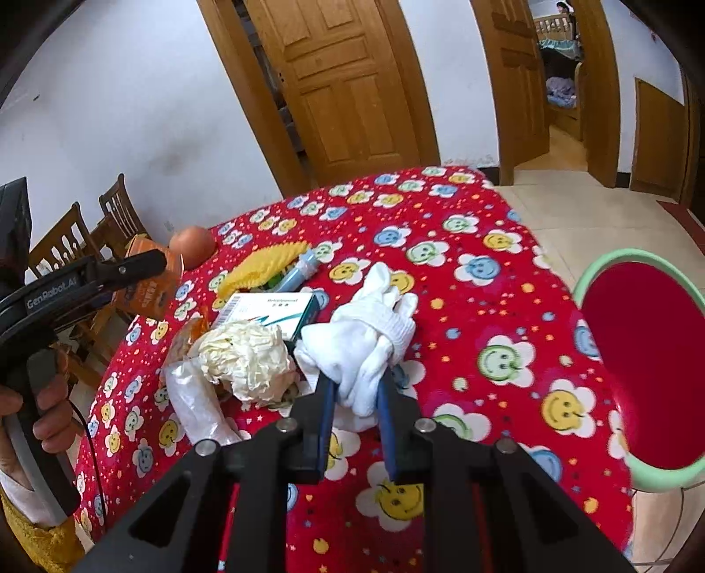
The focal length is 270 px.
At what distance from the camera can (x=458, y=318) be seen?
179 millimetres

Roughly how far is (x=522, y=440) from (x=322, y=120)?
1.881 metres

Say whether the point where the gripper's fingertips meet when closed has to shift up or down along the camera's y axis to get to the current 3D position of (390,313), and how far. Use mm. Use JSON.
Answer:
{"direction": "up", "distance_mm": 33}

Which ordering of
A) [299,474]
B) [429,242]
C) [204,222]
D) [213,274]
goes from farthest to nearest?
[204,222] → [213,274] → [429,242] → [299,474]

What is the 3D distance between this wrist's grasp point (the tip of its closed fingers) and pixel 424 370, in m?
0.053

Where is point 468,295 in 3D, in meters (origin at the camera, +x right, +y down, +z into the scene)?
(0.086, -0.008, 0.189)

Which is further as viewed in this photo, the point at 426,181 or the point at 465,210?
the point at 426,181

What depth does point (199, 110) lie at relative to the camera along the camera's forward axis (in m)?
1.102

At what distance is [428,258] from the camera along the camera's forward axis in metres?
0.227

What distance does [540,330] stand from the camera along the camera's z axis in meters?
0.150

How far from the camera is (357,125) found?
56.10 inches

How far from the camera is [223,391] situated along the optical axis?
0.188 meters

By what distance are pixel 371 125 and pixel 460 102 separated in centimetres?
58.7

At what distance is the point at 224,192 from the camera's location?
1565 millimetres

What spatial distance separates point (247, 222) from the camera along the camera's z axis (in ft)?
1.382

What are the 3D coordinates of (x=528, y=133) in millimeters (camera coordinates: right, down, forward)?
(1275, -1254, 1353)

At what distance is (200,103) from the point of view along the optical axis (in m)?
1.065

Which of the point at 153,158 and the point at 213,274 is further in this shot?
the point at 153,158

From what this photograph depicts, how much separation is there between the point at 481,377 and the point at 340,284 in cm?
14.1

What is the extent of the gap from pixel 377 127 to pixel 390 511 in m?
1.764

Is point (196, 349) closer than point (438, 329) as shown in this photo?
Yes

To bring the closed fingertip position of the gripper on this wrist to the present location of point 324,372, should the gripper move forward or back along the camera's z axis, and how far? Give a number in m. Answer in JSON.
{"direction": "back", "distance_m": 0.020}

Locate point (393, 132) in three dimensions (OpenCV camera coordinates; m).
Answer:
(0.243, -1.050, 1.383)

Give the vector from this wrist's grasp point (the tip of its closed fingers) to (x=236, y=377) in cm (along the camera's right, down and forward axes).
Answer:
(-6.6, 0.3, 0.7)

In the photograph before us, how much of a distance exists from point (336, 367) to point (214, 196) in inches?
75.99

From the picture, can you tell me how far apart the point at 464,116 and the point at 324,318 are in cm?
144.1

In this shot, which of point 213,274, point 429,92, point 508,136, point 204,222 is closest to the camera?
point 213,274
